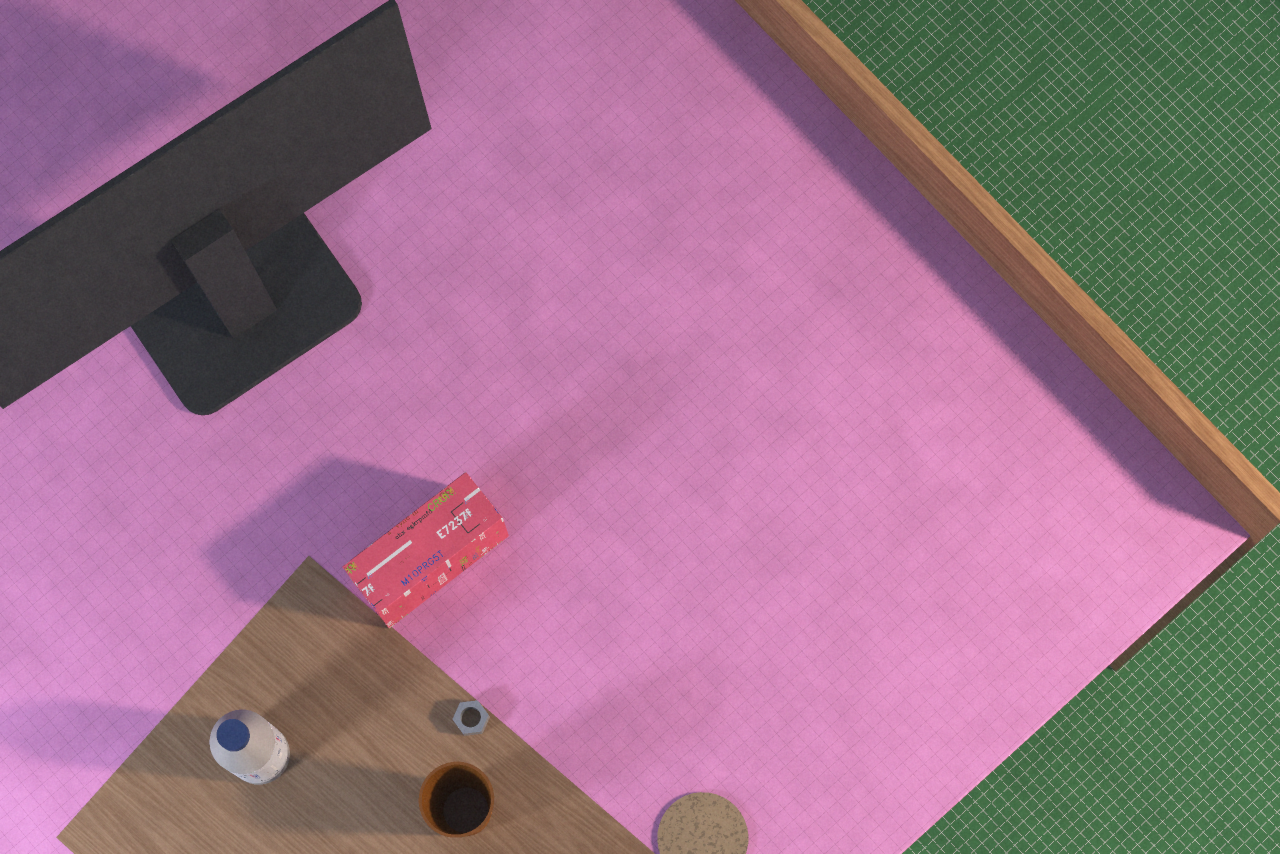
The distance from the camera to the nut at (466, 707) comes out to 2.59 meters.
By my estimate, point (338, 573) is 2.65 meters from the camera.
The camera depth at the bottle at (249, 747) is 2.46 meters.
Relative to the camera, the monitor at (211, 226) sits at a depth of 2.45 meters.
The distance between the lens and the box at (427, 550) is 2.56 meters.
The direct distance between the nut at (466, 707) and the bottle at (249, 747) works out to 0.24 meters.
